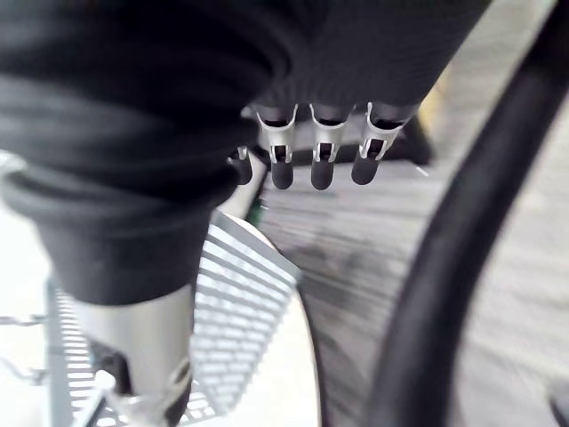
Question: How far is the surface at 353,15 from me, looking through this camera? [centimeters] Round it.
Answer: 6

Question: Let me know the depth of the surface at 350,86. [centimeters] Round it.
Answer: 8

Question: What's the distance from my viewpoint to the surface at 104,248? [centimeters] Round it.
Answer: 6

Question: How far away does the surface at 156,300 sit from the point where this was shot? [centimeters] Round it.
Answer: 7

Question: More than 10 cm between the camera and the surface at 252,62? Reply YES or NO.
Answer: NO

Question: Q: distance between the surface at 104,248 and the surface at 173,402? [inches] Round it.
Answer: 3

